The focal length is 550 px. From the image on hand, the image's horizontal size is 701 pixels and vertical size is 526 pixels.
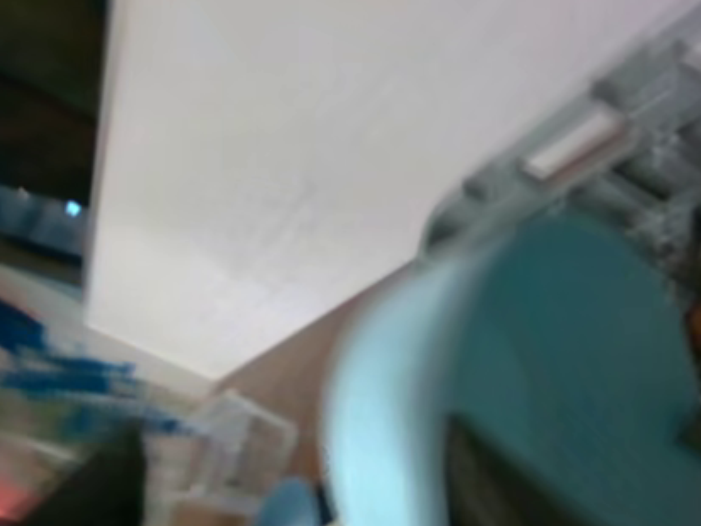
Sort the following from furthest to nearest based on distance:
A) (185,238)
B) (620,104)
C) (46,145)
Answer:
(46,145), (185,238), (620,104)

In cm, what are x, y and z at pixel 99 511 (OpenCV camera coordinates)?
(-3.3, 3.2, 6.9)

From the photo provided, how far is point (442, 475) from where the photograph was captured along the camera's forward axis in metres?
0.091

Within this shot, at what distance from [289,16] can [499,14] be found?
0.462 feet

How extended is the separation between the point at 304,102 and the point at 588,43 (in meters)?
0.209

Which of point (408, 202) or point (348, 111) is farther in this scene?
point (408, 202)

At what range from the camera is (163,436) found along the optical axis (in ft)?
4.074

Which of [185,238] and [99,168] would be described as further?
[185,238]

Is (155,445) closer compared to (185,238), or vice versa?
(185,238)

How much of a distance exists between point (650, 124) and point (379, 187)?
10.89 inches

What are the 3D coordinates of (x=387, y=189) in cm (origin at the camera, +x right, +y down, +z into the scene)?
(3.4, -6.9, 52.3)

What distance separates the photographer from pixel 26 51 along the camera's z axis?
4.359 ft

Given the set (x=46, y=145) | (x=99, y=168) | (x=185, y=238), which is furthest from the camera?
(x=46, y=145)

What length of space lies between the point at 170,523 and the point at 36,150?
0.937 metres

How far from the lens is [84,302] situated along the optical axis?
1.132 m

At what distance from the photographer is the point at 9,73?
4.300 ft

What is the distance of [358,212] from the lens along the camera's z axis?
56.7 cm

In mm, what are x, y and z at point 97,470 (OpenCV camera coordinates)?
(-35, 29, 74)

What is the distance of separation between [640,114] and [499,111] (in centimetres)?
15.4

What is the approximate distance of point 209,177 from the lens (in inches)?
22.87

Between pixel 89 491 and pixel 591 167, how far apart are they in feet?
0.977

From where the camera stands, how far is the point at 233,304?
88.3cm

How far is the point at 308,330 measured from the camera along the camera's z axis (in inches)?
33.66
